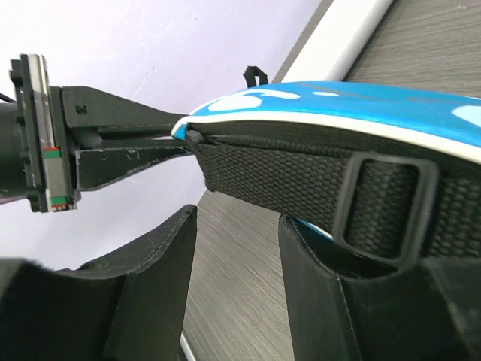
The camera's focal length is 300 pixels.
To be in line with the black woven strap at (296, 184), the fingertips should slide 20 mm to the right.
